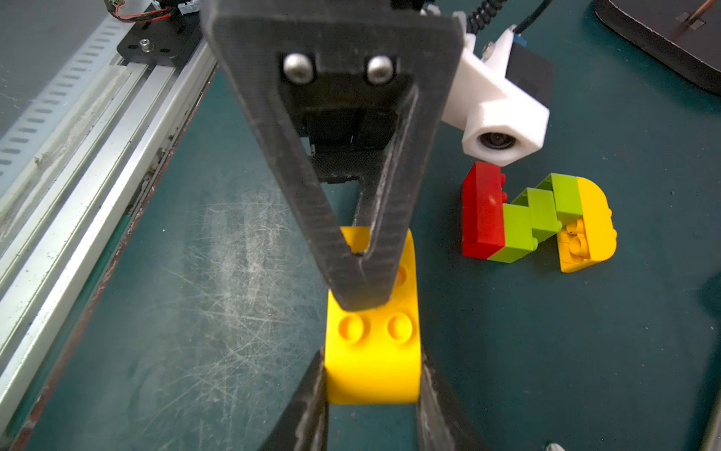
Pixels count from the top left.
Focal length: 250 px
Question: Between point x=573, y=211 and the yellow brick at x=370, y=342, how far is it? I need it in centimeters. Number only.
Answer: 18.9

Question: At what distance from the camera does point x=165, y=56 appear? I need it in centimeters. Number only.
Answer: 26.4

Question: Estimate depth: point x=573, y=211. I need it in centimeters. Number only.
Answer: 18.8

